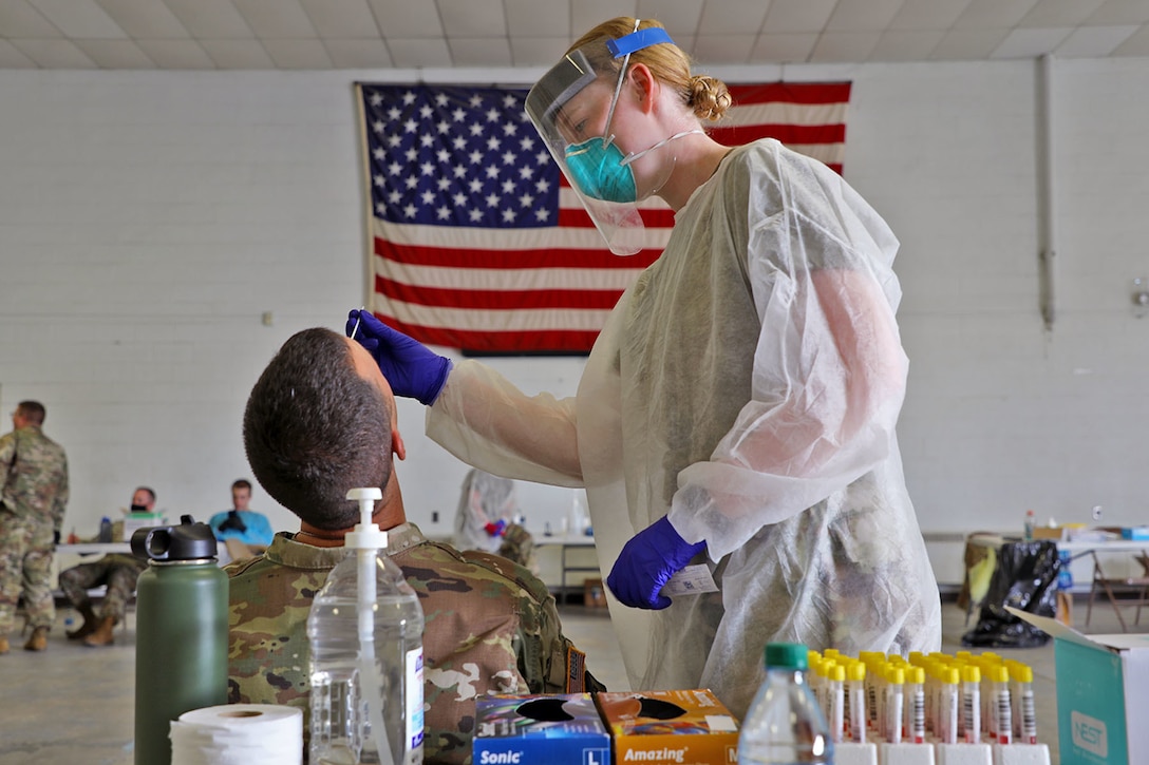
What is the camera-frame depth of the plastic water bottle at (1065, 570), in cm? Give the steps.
Edges: (1065, 549), (1065, 590)
Physical size across the view ≈ 29.0 cm
Size in pixels = 590 - 549 = 41 px
Focal length ≈ 980 px
Depth = focal length · physical size / size in pixels = 980 · 29.0 / 41 = 693.2 cm
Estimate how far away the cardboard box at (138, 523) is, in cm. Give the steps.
Edges: (123, 536), (163, 515)
Physical size across the view ≈ 30.0 cm
Size in pixels = √((163 - 123)² + (536 - 515)²) = 45 px
Depth = focal length · physical size / size in pixels = 980 · 30.0 / 45 = 653.3 cm
